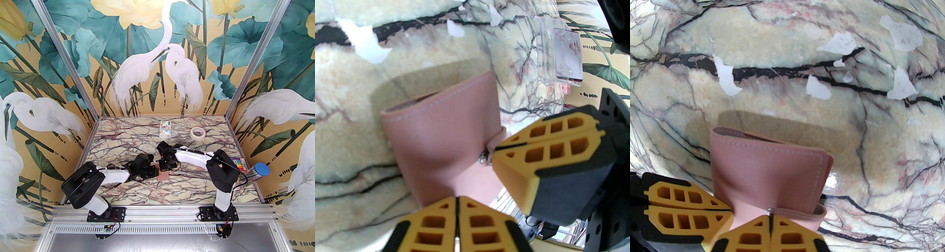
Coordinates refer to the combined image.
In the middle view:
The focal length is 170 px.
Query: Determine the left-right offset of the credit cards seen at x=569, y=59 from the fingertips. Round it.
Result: 20 cm right
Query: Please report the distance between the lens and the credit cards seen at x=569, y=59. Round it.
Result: about 21 cm
